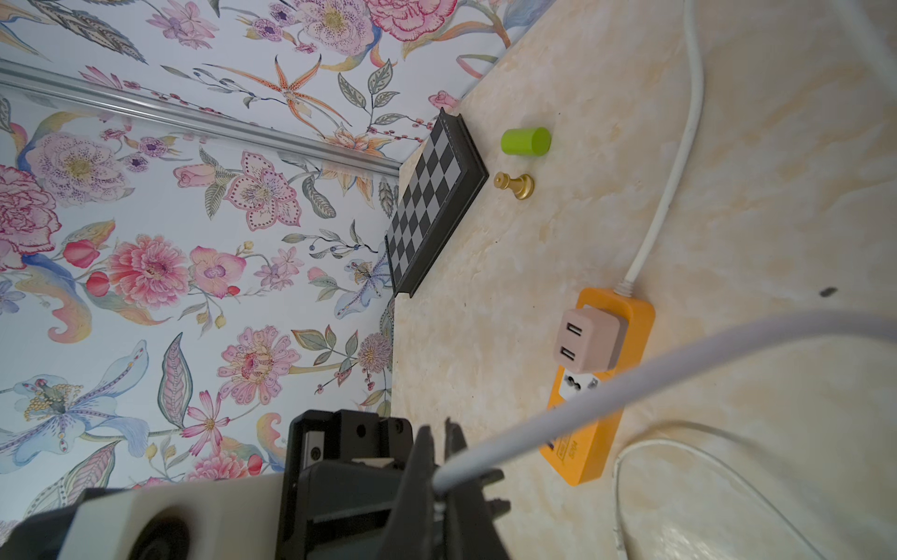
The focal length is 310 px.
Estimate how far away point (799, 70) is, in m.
0.190
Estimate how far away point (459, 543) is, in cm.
6.0
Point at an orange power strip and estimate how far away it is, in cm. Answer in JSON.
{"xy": [594, 450], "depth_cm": 26.2}
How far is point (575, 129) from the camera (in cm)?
33.1
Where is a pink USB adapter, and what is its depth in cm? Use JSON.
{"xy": [590, 337], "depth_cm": 21.8}
